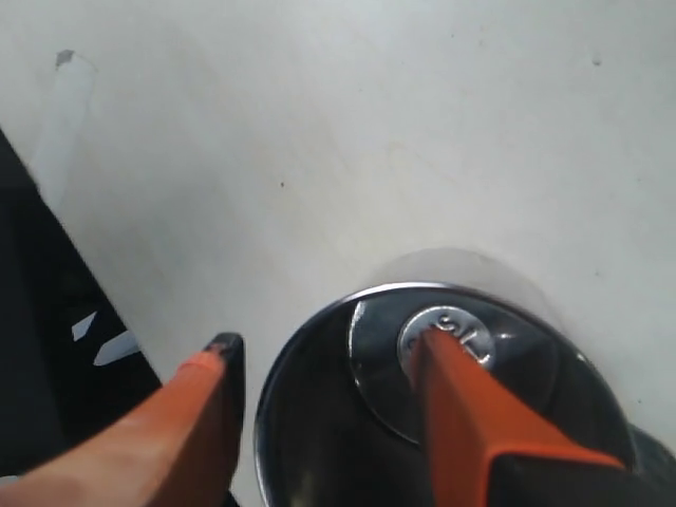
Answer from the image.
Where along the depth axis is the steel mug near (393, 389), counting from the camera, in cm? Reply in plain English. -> The steel mug near (393, 389) sits about 19.5 cm away.
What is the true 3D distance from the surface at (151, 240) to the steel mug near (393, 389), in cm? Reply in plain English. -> roughly 11.6 cm
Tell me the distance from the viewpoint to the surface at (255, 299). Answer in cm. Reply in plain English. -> 20.9 cm from the camera.
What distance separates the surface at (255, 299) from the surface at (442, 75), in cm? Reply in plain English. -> They're about 11.0 cm apart.
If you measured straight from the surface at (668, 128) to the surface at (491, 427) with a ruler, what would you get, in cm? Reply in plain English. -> Close to 13.0 cm.
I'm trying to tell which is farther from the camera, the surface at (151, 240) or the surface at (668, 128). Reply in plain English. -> That would be the surface at (151, 240).
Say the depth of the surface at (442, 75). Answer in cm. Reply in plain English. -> Approximately 18.0 cm.
